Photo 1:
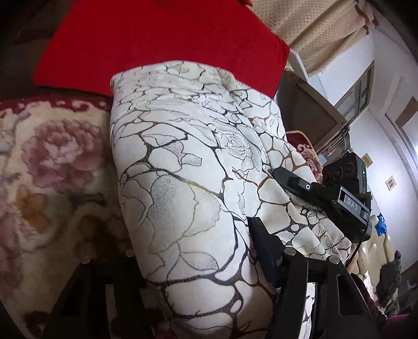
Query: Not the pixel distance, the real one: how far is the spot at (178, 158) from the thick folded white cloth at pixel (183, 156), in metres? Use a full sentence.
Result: The vector from the spot at (178, 158) to the thick folded white cloth at pixel (183, 156) has a length of 0.004 meters.
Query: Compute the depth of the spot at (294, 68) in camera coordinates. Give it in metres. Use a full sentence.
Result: The z-distance from the camera to the spot at (294, 68) is 0.723 meters.
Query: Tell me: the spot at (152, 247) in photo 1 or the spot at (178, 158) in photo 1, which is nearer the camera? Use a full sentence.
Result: Comparing the spot at (152, 247) in photo 1 and the spot at (178, 158) in photo 1, the smaller distance from the camera belongs to the spot at (152, 247) in photo 1.
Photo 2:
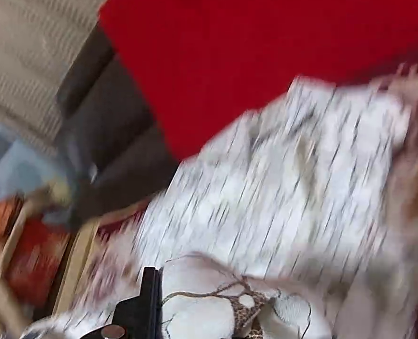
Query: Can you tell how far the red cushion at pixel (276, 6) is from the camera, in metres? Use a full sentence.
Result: The estimated depth of the red cushion at pixel (276, 6) from the camera is 0.468 meters.
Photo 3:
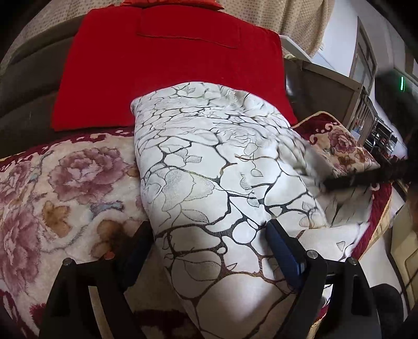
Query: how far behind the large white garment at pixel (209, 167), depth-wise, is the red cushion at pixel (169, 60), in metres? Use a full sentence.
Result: The additional distance from the camera to the red cushion at pixel (169, 60), beyond the large white garment at pixel (209, 167), is 0.263 meters.
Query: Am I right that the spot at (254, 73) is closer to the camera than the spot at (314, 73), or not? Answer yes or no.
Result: Yes.
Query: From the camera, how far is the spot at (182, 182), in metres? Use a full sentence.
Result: Measured from the camera, the spot at (182, 182) is 0.110 meters away.
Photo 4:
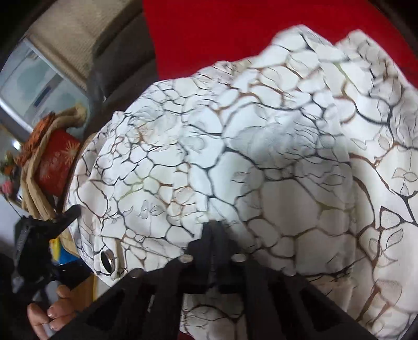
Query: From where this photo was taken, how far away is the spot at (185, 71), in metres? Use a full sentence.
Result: Measured from the camera, the spot at (185, 71) is 0.342 meters away.
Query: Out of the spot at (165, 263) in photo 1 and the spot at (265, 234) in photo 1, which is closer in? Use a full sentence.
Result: The nearer to the camera, of the spot at (165, 263) in photo 1 and the spot at (265, 234) in photo 1, is the spot at (165, 263) in photo 1.
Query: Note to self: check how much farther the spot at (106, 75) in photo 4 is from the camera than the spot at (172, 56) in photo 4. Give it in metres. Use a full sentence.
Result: Along the optical axis, the spot at (106, 75) in photo 4 is offset behind the spot at (172, 56) in photo 4 by 0.177 meters.
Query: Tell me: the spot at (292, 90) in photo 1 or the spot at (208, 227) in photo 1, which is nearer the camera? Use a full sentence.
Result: Depth-wise, of the spot at (292, 90) in photo 1 and the spot at (208, 227) in photo 1, the nearer is the spot at (208, 227) in photo 1.
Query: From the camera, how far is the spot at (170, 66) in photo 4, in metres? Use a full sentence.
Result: The distance from the camera to the spot at (170, 66) in photo 4 is 0.347 meters.
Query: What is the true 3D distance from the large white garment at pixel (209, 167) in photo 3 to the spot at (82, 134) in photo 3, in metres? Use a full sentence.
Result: The distance separating the large white garment at pixel (209, 167) in photo 3 and the spot at (82, 134) in photo 3 is roughly 0.309 meters.
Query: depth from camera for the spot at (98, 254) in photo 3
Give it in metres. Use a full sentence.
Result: The distance from the camera to the spot at (98, 254) in photo 3 is 0.111 meters.
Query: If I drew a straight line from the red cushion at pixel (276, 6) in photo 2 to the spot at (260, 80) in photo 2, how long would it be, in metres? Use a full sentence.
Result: distance from the red cushion at pixel (276, 6) in photo 2 to the spot at (260, 80) in photo 2 is roughly 0.151 meters
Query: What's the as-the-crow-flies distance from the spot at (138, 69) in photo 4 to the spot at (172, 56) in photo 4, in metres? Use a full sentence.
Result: As the crow flies, the spot at (138, 69) in photo 4 to the spot at (172, 56) in photo 4 is 0.199 meters.
